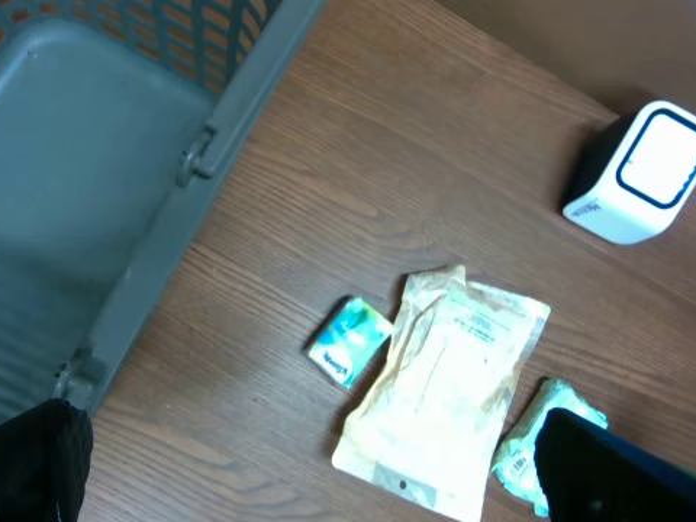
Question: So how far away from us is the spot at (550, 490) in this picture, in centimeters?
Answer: approx. 9.5 cm

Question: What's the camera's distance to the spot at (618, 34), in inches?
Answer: approx. 19.4 in

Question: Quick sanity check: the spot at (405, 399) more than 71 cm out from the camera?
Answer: no

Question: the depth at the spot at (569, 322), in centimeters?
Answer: approx. 52.8 cm

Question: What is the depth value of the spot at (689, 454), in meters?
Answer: approx. 0.538 m

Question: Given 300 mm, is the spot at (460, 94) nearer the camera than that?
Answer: no

